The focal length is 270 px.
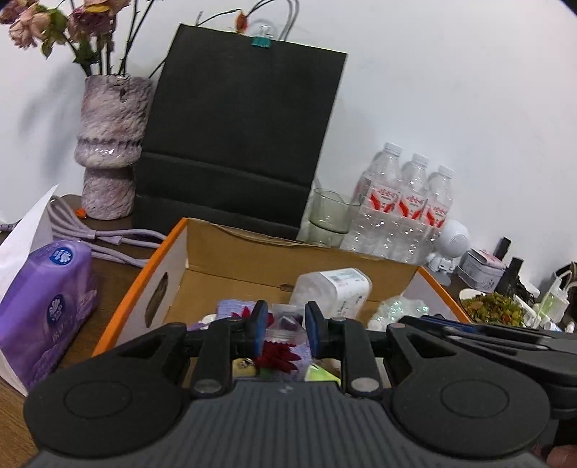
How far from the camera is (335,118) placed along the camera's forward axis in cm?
44.2

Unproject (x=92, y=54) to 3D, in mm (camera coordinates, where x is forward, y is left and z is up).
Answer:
(252, 298, 286)

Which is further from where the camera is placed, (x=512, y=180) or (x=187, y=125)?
(x=512, y=180)

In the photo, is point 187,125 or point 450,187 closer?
point 187,125

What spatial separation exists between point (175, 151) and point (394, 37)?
44.6 cm

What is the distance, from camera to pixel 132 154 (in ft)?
1.183

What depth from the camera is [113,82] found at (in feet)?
0.917

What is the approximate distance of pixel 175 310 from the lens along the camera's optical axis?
26.0 centimetres

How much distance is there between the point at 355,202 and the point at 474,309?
0.293 m

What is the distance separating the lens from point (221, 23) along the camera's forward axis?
0.315 meters

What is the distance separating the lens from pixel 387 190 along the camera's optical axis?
443mm

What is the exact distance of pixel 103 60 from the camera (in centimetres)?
27.0

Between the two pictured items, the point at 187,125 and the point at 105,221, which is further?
the point at 105,221

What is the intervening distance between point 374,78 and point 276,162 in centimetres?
26.2

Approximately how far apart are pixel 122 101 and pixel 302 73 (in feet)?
0.871

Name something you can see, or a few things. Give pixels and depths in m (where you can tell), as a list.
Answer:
- iridescent crumpled bag (400,309): 0.276 m
- dark red flower (277,354): 0.168 m
- cardboard box (252,252): 0.328 m
- small clear packet (284,322)
- purple tissue pack (47,306)
- clear labelled tub (335,292)

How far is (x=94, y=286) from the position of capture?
0.701 feet

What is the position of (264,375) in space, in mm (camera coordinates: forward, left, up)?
(166, 16, -91)
